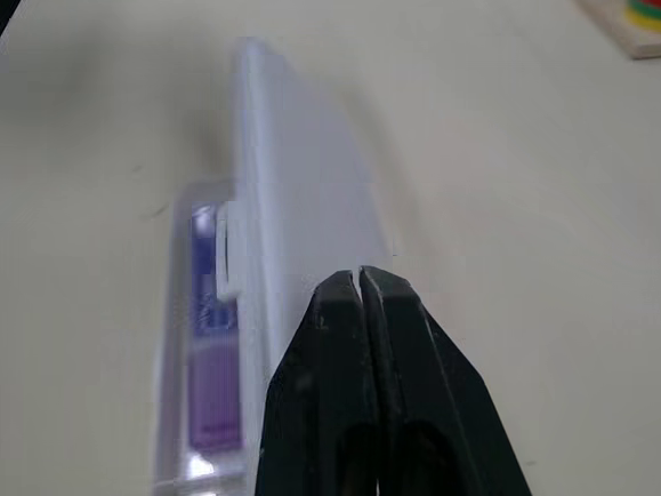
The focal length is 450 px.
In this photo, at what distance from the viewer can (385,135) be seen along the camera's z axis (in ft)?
0.908

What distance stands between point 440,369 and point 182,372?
0.497 feet

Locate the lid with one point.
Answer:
(298, 182)

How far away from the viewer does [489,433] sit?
0.059 metres

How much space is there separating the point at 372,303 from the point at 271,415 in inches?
1.02

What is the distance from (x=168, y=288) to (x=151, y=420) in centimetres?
6.0

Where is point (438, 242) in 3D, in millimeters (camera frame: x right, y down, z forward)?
(54, -3, 229)

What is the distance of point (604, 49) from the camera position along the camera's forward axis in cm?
34.8

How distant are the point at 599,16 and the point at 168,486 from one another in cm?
43.4

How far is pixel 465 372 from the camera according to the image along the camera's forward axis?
6.6 cm

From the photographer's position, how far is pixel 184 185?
24.8 cm

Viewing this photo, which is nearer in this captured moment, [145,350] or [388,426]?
[388,426]

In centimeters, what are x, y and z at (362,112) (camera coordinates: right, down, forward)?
(2.0, -8.7, 28.8)

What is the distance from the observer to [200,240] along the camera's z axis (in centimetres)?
21.3

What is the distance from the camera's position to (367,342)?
70 millimetres

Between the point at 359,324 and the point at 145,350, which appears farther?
the point at 145,350

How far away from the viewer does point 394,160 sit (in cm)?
26.5

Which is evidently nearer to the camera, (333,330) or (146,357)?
(333,330)
